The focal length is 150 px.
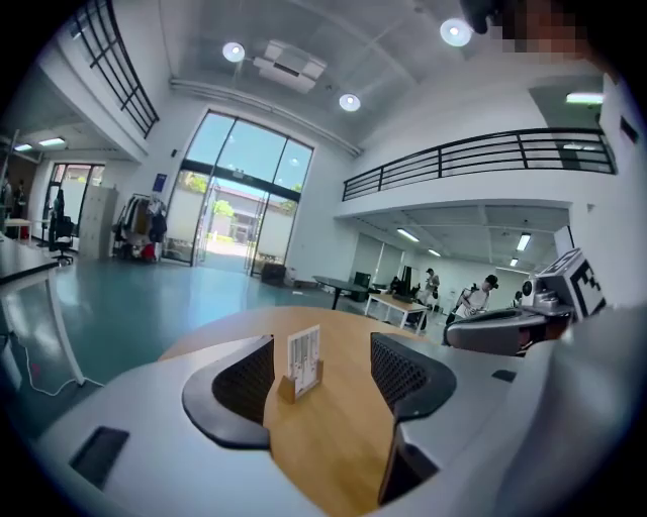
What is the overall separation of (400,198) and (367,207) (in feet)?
2.894

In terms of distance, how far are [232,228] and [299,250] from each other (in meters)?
1.927

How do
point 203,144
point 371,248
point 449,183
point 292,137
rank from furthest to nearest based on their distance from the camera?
1. point 371,248
2. point 292,137
3. point 203,144
4. point 449,183

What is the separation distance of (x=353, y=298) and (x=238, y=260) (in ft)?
12.057

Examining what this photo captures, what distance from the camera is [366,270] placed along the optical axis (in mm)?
5483

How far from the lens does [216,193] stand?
128.31 inches

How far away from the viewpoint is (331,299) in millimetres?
3795

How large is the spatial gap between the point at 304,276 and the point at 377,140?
4.380 meters

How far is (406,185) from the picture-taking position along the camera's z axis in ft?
8.126

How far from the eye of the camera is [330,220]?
4.454m

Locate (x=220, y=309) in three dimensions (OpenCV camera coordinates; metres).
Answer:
(-1.381, 0.645, 1.843)

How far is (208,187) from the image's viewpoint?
3.028 m

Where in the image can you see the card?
(304,351)

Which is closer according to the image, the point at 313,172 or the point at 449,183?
the point at 449,183

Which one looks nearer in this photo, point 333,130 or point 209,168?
point 209,168

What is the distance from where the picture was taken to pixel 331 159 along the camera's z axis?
4.117 m

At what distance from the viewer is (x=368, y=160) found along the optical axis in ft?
12.123

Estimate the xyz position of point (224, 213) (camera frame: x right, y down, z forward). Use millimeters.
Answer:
(-2483, -1286, 3473)
